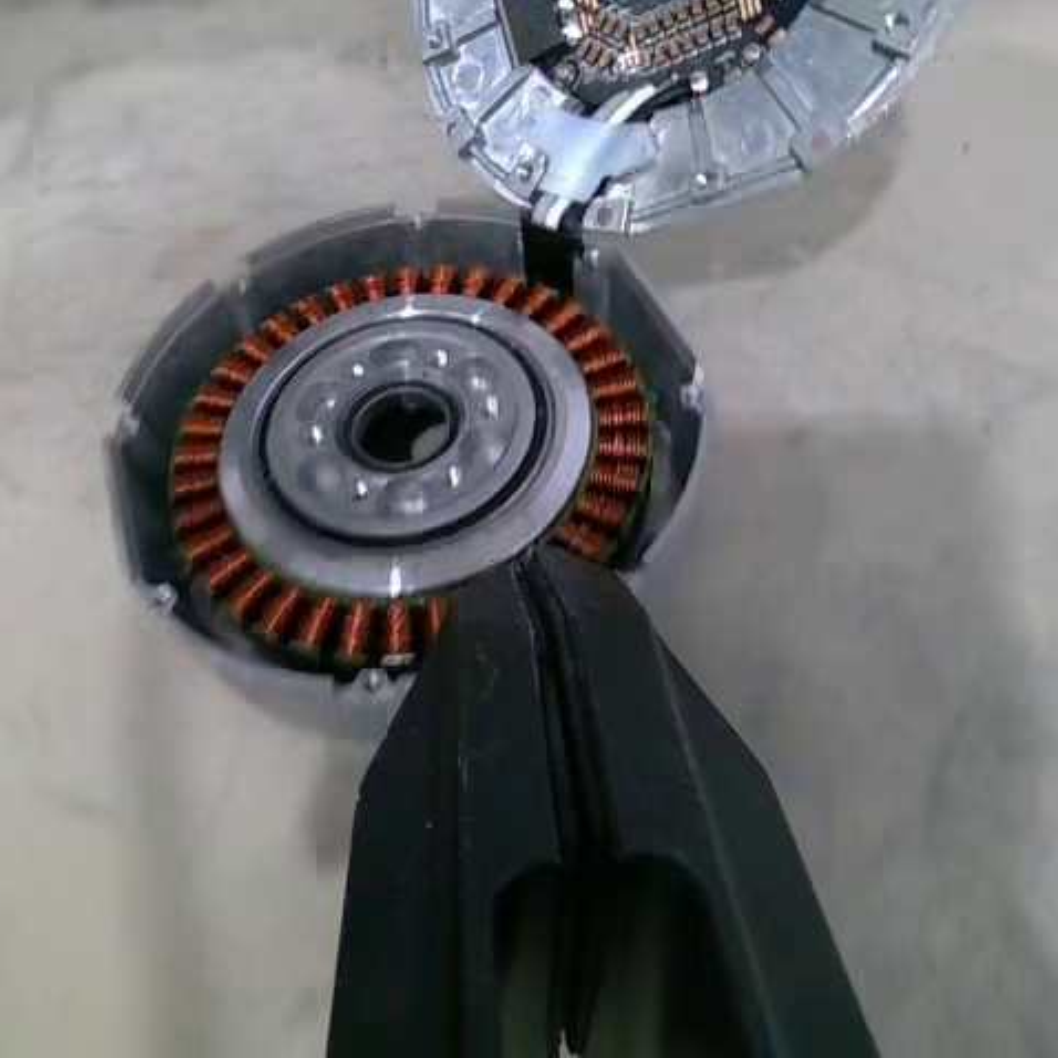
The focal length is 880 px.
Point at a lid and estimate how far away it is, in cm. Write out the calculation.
Position in the image: (623, 116)
Edges: (441, 115), (879, 115)
Size in the image = 879 - 441 = 438 px
Physical size ~ 7.4 cm
Depth = focal length * physical size / size in the image = 880 * 7.4 / 438 = 14.9 cm
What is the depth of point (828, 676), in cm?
13.6
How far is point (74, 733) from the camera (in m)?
0.15
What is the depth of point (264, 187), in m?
0.23
